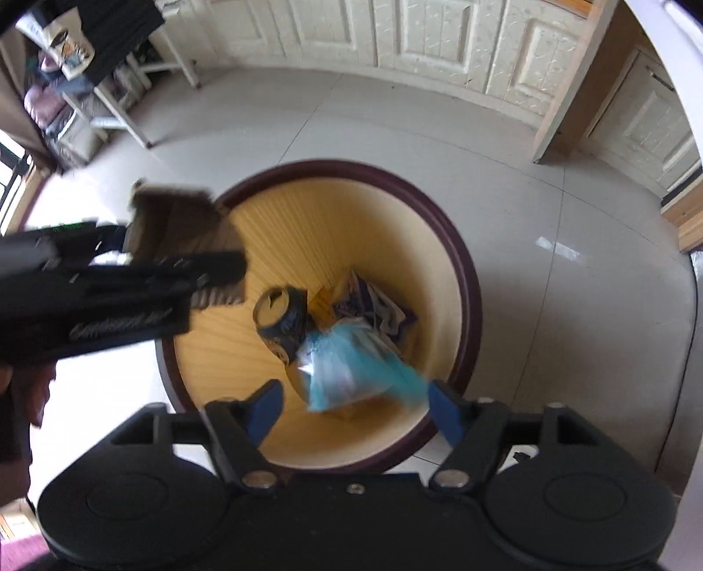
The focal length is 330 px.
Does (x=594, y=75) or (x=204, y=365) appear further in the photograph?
(x=594, y=75)

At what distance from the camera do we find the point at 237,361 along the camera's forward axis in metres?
0.319

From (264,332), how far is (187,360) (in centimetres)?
12.7

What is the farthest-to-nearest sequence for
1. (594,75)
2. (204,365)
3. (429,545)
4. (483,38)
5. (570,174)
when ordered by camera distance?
(570,174)
(483,38)
(594,75)
(204,365)
(429,545)

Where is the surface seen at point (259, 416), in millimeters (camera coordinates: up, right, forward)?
(-38, -34, 105)

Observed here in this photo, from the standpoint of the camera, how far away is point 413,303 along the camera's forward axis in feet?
1.267

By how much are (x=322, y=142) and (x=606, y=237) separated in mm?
856

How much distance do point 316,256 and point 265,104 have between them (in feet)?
2.850

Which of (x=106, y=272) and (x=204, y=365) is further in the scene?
(x=204, y=365)

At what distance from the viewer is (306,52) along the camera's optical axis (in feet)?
2.827

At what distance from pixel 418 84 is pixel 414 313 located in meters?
0.862

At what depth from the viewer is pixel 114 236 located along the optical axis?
15.1 cm

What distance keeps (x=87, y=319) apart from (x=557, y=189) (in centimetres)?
99.0

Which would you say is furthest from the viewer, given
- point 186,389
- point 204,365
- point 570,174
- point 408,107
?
point 408,107

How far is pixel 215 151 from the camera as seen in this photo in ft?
2.954

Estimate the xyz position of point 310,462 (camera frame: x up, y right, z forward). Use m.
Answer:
(-0.104, -0.032, 0.197)

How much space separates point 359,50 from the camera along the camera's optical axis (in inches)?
31.45

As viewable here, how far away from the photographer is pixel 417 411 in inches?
8.47

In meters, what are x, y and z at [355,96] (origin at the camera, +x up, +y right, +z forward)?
(0.666, -0.011, 0.894)

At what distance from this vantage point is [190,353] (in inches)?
9.82

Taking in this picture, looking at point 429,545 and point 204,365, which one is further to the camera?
point 204,365

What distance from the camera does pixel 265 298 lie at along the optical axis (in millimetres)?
372

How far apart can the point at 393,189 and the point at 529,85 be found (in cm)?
81.7
